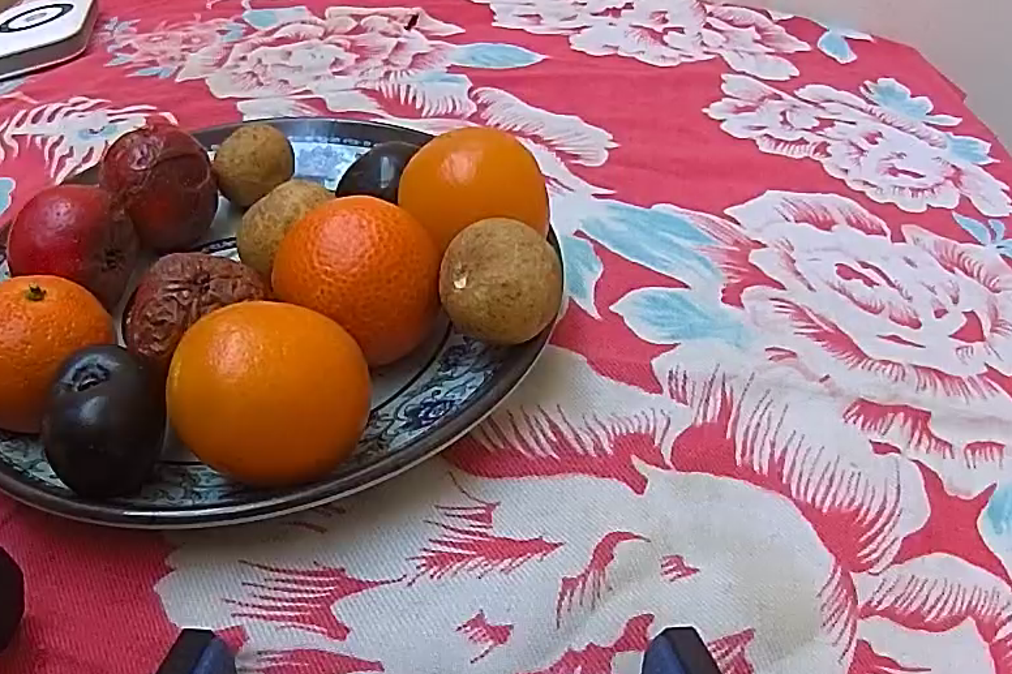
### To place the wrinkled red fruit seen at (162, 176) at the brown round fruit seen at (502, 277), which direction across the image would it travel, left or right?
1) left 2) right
2

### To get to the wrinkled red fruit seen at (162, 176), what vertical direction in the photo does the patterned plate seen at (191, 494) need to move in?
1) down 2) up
2

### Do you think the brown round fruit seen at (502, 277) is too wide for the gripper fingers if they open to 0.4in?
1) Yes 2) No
1

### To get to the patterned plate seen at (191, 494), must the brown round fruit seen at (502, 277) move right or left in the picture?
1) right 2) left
2

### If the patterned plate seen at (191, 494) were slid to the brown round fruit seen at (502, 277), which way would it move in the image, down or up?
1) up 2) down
1

